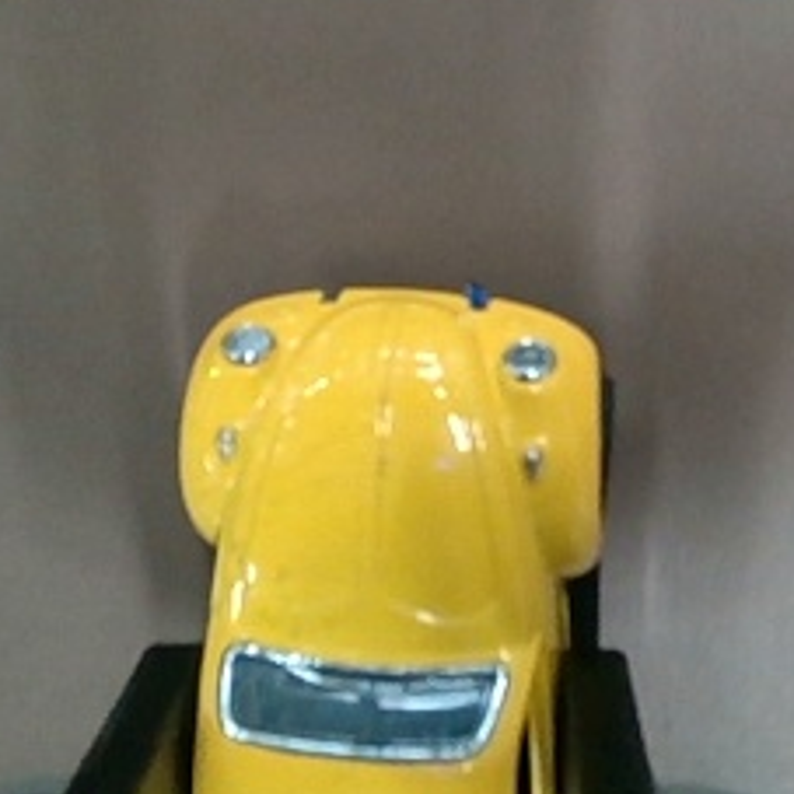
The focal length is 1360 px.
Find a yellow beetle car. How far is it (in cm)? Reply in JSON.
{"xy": [386, 701], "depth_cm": 13.1}
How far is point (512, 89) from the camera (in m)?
0.15
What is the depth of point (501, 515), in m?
0.14
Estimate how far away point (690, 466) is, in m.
0.15
